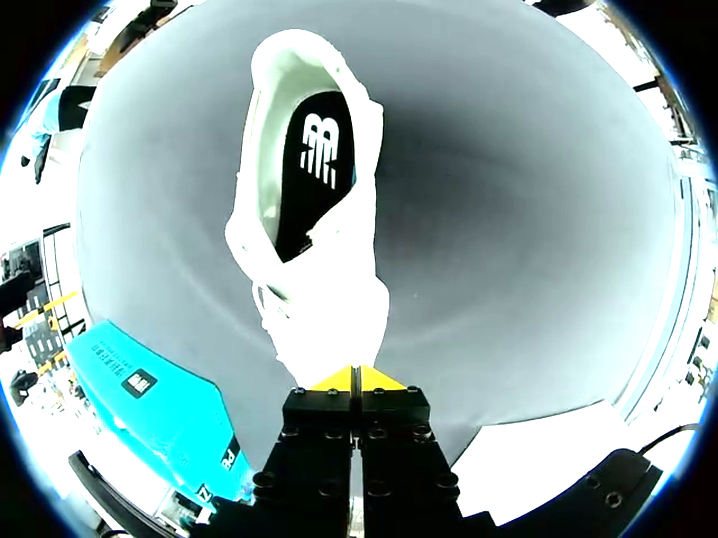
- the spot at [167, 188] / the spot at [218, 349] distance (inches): 8.7
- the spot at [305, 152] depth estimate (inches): 6.2
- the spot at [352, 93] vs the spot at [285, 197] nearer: spot at [352, 93]
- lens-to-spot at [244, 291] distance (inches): 9.3
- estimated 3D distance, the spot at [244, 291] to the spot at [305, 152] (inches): 6.3
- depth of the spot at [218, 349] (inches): 10.4
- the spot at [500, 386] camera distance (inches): 9.3
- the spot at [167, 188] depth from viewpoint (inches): 8.5
